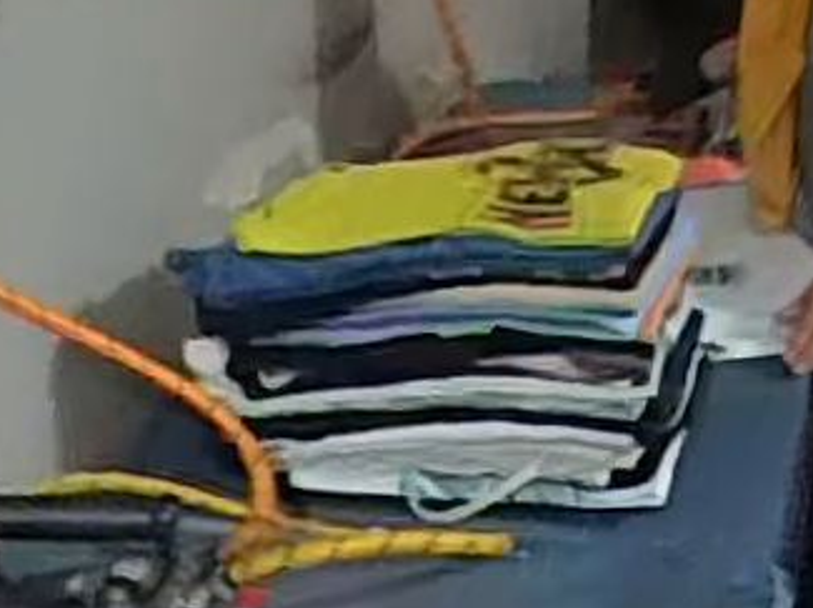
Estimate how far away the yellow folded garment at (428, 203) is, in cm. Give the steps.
Edges: (257, 203), (670, 191)
True span ≈ 34.2 cm
Span in the image = √((670 − 257)² + (203 − 191)²) = 413 px
Focal length ≈ 1560 px
Distance from the camera = focal length × true span ÷ span in the image = 1560 × 34.2 ÷ 413 = 129.2 cm
